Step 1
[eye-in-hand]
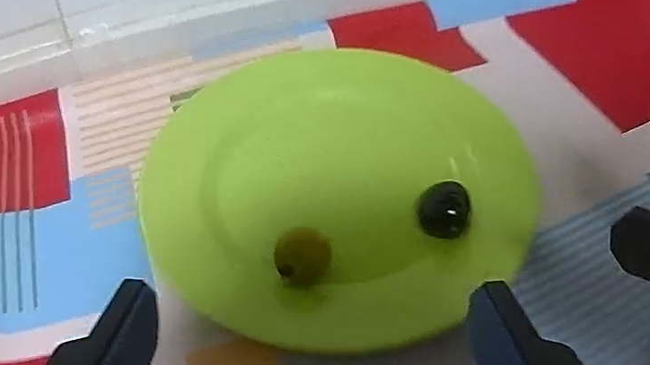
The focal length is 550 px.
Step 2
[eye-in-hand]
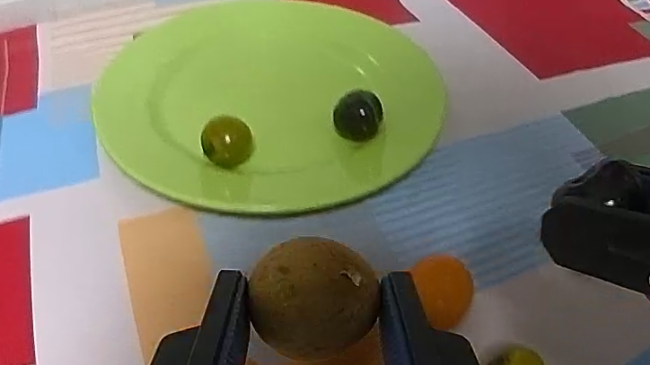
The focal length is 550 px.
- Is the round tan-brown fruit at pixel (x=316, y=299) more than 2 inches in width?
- Nope
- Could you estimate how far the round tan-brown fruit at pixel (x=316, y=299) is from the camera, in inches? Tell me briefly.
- The camera is 4.3 inches from the round tan-brown fruit at pixel (x=316, y=299).
